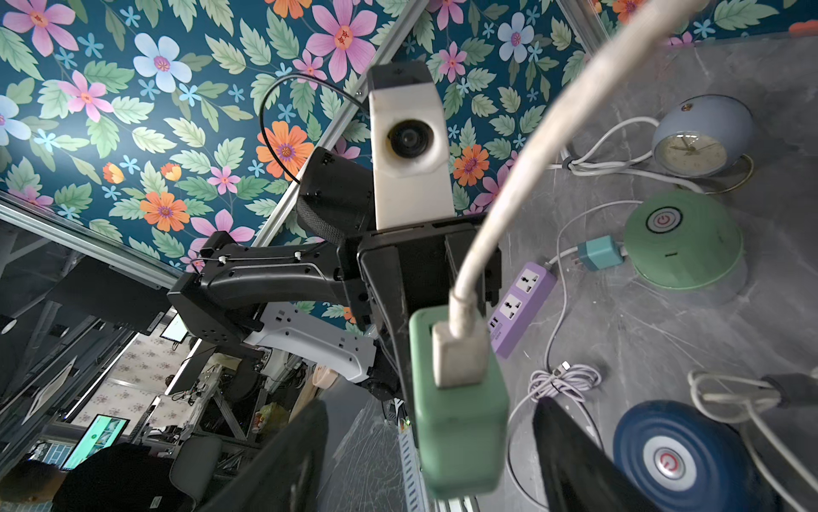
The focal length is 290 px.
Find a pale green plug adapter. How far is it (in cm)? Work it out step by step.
Location: (461, 417)
Opposite edges: (414, 404), (508, 398)
Size in the image = √((508 − 414)² + (404 − 398)²) = 94 px
Real size ≈ 2.9 cm
Distance from the camera = focal length × real size / size in the image = 290 × 2.9 / 94 = 8.9 cm
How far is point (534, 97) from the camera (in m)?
0.70
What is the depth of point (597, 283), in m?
0.42
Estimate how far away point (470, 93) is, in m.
0.68
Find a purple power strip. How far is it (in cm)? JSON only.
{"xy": [529, 290], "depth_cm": 47.0}
